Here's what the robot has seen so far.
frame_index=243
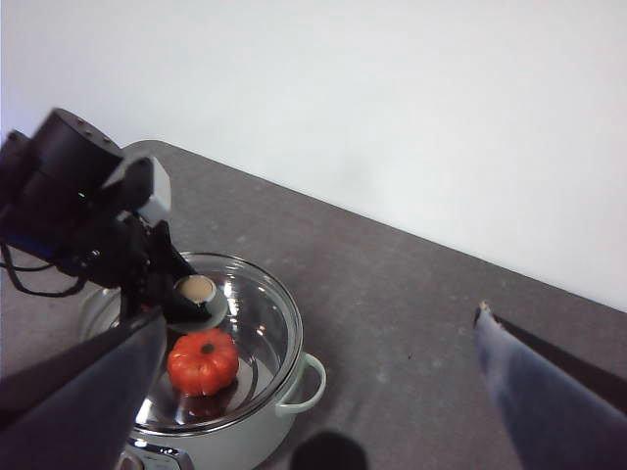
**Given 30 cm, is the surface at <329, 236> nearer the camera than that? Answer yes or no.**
no

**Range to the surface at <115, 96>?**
106.9 cm

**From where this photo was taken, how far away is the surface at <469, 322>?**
72.0 cm

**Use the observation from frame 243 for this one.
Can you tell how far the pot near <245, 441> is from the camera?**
44.3 cm

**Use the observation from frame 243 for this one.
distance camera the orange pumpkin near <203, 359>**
50.3 cm

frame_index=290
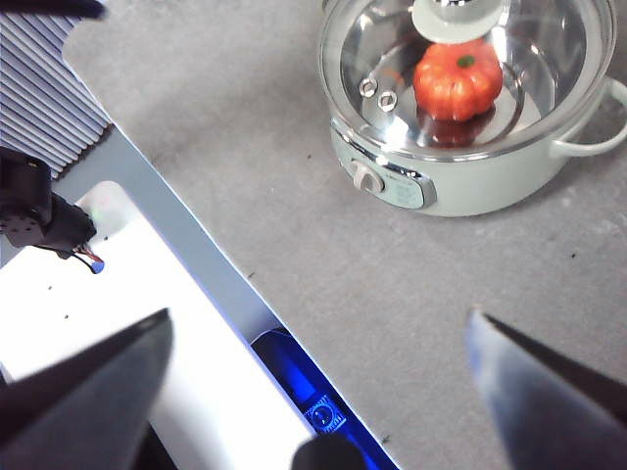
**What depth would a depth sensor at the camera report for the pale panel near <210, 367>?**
52.7 cm

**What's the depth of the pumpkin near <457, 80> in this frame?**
39.8 cm

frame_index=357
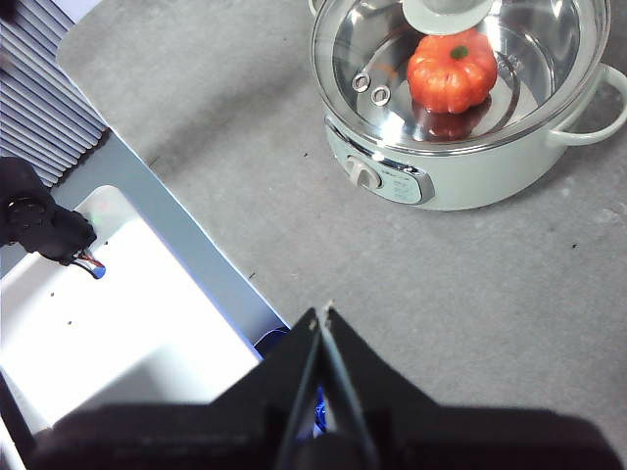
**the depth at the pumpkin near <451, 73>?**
39.5 cm

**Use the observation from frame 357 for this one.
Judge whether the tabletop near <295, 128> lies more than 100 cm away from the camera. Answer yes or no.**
no

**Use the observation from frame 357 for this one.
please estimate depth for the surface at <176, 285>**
57.3 cm

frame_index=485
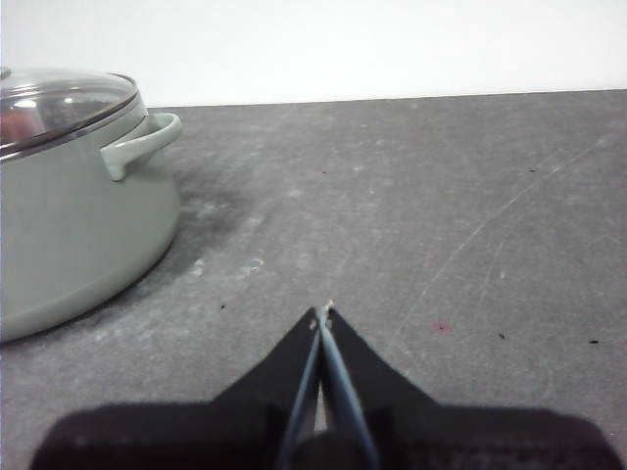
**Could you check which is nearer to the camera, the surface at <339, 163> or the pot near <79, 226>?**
the pot near <79, 226>

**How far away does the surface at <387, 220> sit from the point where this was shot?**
41.4 cm

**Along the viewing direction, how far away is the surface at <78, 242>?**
29.5 cm

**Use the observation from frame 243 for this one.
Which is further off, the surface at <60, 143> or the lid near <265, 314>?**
the lid near <265, 314>

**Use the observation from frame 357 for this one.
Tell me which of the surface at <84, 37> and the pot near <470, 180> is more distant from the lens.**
the surface at <84, 37>

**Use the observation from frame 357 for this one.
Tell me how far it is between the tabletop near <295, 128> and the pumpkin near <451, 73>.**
21.0 cm

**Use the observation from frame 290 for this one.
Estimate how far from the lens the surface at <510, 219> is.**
44.7 cm

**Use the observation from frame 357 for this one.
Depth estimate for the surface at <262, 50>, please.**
59.8 cm

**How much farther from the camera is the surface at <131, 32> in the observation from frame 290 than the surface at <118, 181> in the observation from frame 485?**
36.9 cm

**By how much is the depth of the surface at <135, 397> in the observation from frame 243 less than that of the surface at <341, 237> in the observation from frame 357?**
37.5 cm

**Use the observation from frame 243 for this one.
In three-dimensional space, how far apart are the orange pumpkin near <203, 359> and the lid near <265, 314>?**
9.7 cm

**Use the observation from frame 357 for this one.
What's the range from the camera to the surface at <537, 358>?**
39.6 cm

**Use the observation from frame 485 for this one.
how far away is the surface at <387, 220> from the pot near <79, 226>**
25.2 cm

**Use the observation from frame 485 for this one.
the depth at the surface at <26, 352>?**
31.0 cm

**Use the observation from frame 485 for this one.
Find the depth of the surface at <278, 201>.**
46.8 cm

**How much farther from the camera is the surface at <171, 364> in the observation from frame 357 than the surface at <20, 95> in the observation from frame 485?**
14.2 cm

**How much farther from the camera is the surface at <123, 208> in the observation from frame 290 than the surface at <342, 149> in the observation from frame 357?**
23.6 cm

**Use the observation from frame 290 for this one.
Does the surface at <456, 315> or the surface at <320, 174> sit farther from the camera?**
the surface at <320, 174>

